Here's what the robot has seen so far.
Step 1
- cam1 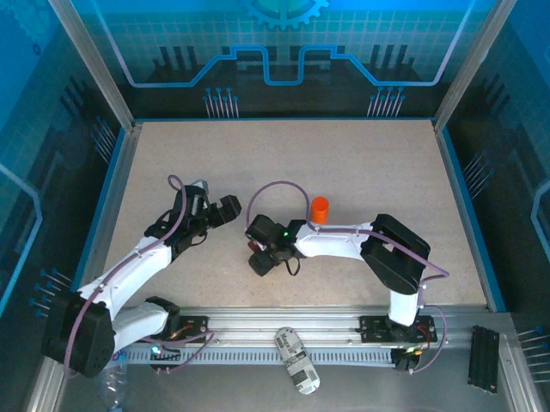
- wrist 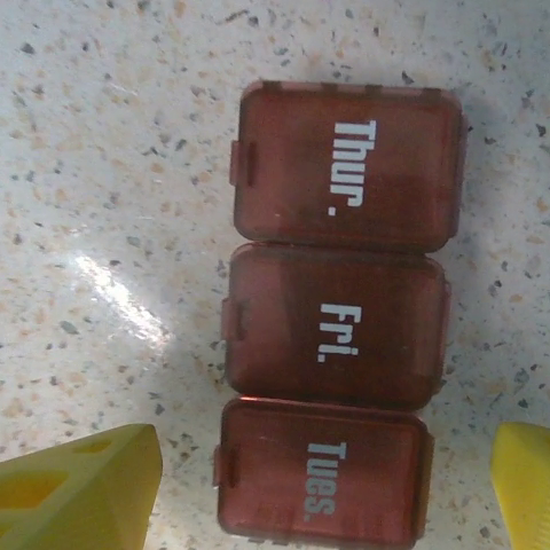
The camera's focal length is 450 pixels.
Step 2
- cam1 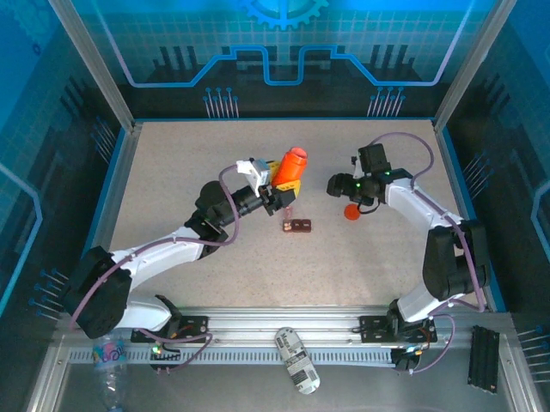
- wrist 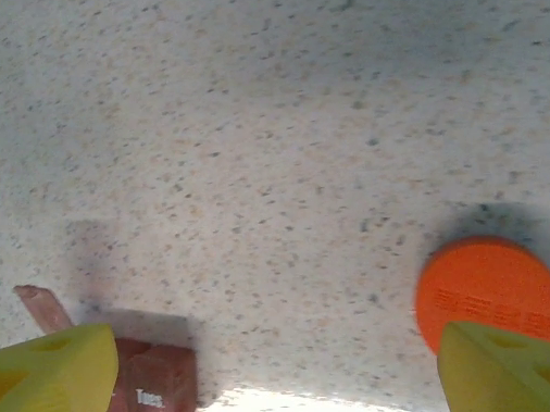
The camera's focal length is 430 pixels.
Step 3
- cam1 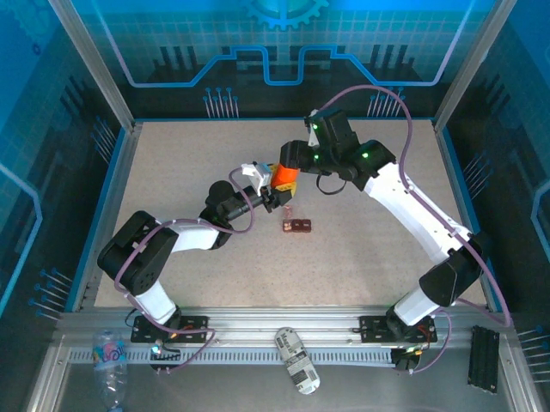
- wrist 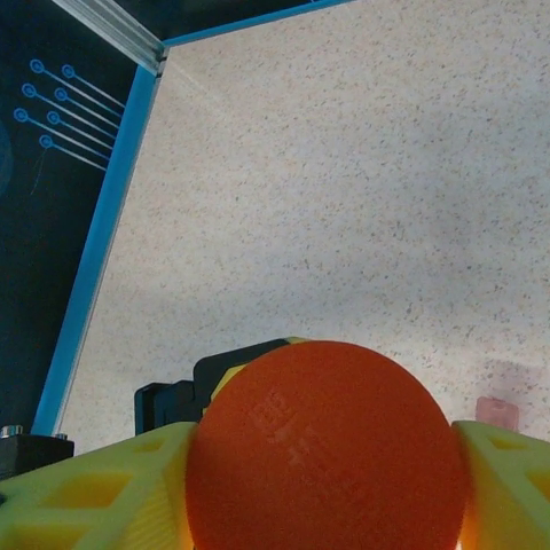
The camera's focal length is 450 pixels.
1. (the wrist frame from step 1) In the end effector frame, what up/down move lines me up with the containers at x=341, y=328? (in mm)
up 24
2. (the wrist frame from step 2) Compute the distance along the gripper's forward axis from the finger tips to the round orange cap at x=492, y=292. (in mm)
49
